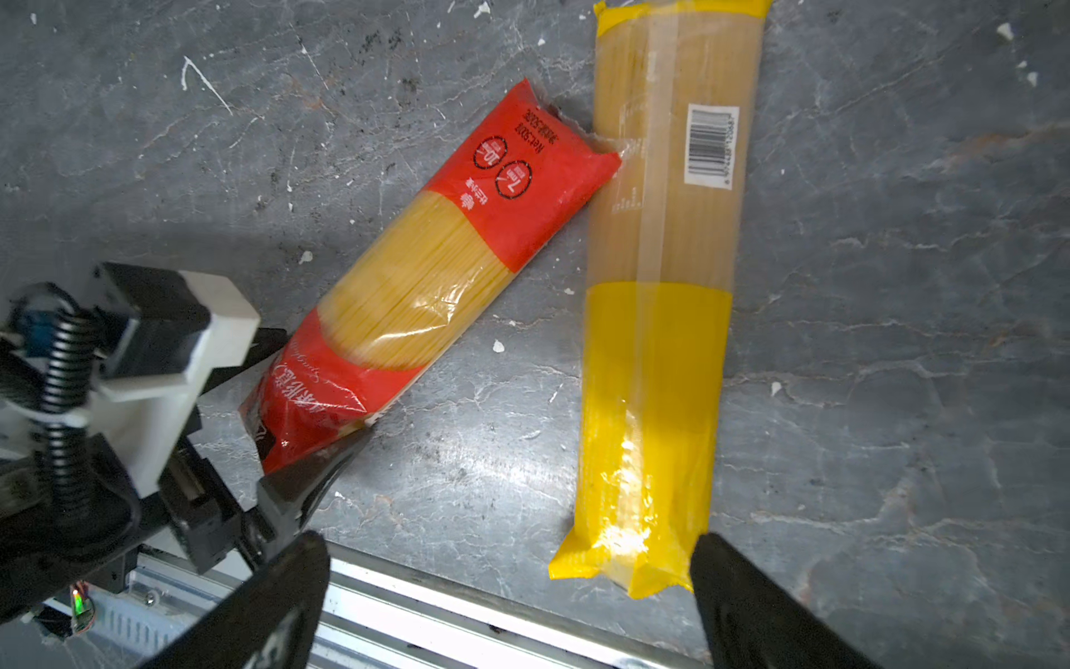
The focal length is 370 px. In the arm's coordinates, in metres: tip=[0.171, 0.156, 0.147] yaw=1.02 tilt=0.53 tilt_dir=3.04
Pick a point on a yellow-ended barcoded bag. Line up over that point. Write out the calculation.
Yellow-ended barcoded bag: pixel (677, 54)
Going straight down, the gripper lands at: (574, 427)
Offset right in the image ≈ 0.055 m
Offset up in the image ≈ 0.182 m
Image right, in the arm's axes = (cos(yaw), sin(yaw)) = (cos(1.02), sin(1.02)) = (0.523, 0.852)
Image up, in the arm's axes = (-sin(yaw), cos(yaw)) = (-0.852, 0.523)
Move = offset right × image right + offset up × image up = 0.055 × (0.523, 0.852) + 0.182 × (-0.852, 0.523) = (-0.126, 0.142) m
New position = tip + move = (0.171, 0.156) + (-0.126, 0.142) = (0.045, 0.298) m
Distance to move = √((-0.126)² + 0.142²) = 0.190 m
Lined up to begin with (within 0.02 m)? 0.190 ≥ 0.02, so no
